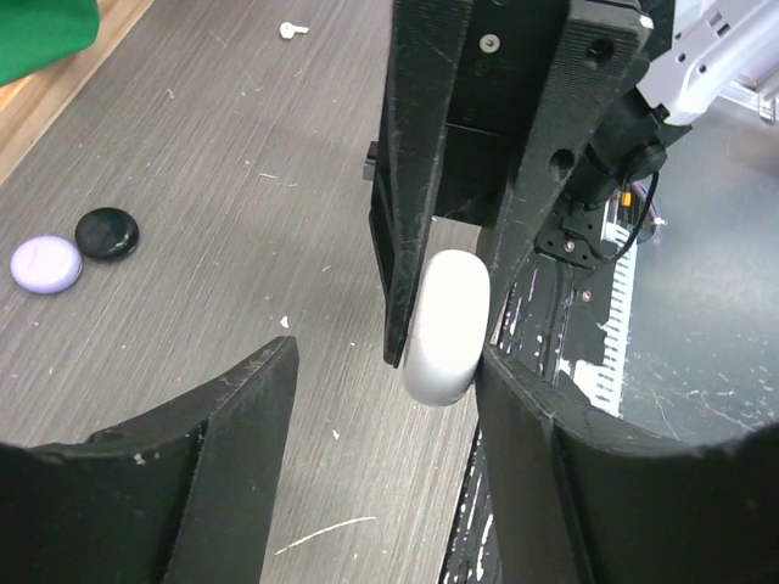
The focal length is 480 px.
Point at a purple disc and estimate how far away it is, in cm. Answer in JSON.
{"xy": [46, 264], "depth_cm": 37.9}
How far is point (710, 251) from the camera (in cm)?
54.7
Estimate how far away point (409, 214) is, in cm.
15.8
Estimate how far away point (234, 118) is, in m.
0.489
